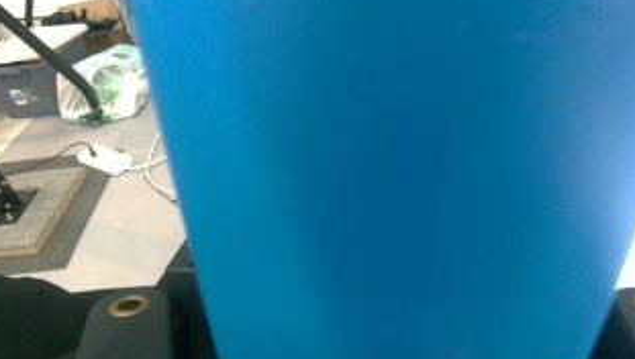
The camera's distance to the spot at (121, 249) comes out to 162 centimeters.
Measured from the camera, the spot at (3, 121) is 275 centimeters away.
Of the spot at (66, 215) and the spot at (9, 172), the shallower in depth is the spot at (66, 215).
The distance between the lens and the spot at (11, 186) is 186 centimeters.
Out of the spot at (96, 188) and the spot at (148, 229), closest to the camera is the spot at (148, 229).
